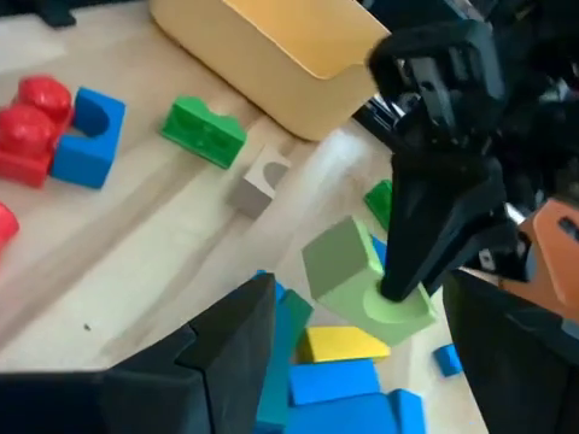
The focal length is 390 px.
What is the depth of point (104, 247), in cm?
23.2
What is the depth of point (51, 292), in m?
0.20
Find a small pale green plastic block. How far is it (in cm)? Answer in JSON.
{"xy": [343, 264], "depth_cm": 15.6}
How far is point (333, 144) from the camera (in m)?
0.49
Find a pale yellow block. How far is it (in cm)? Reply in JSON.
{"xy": [332, 344], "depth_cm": 27.3}
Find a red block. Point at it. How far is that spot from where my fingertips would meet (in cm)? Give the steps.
Where the fingertips would meet: at (356, 285), depth: about 10.9 cm
Red block: at (16, 152), depth: about 21.2 cm
Forward = object depth - fingertip depth = 21.2 - 10.9 = 10.3 cm
Right of the fingertips: about -17.6 cm
Down from the fingertips: about -5.5 cm
Straight-line distance = sqrt(forward^2 + right^2 + down^2) = sqrt(10.3^2 + (-17.6)^2 + (-5.5)^2) = 21.1 cm
